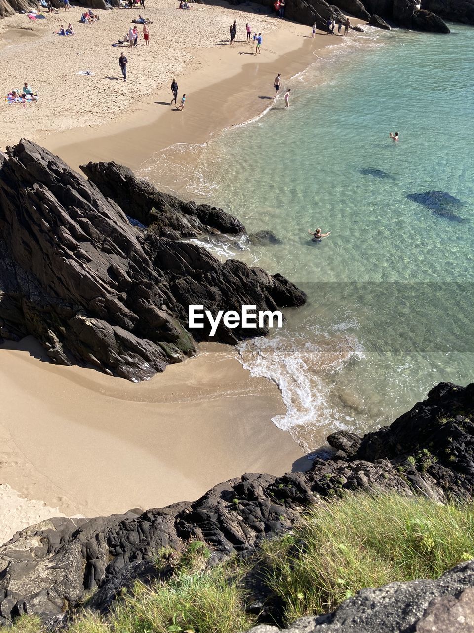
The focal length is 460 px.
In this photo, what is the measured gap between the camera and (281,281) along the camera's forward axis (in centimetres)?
1762

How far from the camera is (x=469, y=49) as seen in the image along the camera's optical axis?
4462cm

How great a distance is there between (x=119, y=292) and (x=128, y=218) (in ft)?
23.1

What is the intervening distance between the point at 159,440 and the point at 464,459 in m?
7.63

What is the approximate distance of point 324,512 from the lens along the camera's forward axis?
704cm

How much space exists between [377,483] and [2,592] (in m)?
6.84

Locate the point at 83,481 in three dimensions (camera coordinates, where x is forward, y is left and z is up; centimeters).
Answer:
(1122, 376, -405)

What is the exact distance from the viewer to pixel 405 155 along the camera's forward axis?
91.6 feet

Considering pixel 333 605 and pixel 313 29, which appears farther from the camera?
pixel 313 29

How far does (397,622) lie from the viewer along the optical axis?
456cm

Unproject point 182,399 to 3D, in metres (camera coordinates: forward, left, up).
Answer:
(13.95, 1.66, -2.53)

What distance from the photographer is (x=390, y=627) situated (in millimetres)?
4543

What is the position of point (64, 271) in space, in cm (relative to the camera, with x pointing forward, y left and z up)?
(1436, 541, 142)

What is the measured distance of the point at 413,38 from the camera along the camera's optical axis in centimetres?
4709

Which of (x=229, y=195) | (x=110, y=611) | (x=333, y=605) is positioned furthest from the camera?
(x=229, y=195)

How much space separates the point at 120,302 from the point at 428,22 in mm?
51657

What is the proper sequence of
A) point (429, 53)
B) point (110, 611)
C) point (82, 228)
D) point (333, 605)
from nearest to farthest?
point (333, 605)
point (110, 611)
point (82, 228)
point (429, 53)

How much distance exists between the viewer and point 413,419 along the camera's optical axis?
10688 millimetres

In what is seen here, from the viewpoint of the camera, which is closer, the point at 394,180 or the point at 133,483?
the point at 133,483

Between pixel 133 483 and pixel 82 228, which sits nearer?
pixel 133 483

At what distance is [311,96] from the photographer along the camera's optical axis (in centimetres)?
3488

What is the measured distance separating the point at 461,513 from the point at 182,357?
10.2 metres

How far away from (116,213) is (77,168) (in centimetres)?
909
